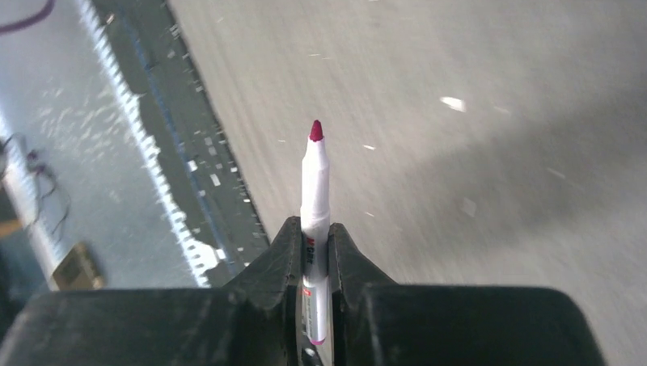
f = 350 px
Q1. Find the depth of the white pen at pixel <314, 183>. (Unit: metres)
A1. Approximately 0.111 m.

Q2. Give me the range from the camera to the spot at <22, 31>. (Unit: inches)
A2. Approximately 18.7 in.

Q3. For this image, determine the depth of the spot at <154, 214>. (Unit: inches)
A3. Approximately 16.0 in.

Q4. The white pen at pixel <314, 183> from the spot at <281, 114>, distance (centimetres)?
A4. Approximately 18.4 cm.

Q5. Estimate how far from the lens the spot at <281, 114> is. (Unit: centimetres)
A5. Approximately 28.3 cm.

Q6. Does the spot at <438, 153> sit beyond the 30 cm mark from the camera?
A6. Nope.

